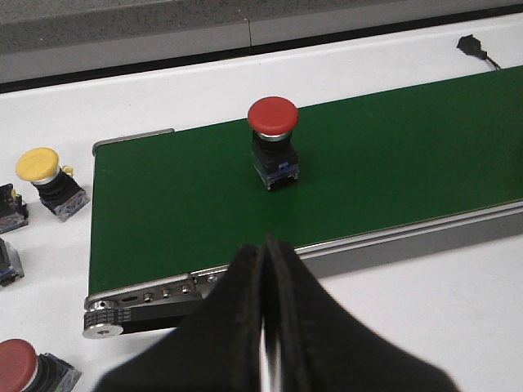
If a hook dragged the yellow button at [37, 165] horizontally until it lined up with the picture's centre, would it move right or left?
right

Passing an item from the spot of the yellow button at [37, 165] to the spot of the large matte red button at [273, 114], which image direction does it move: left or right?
right

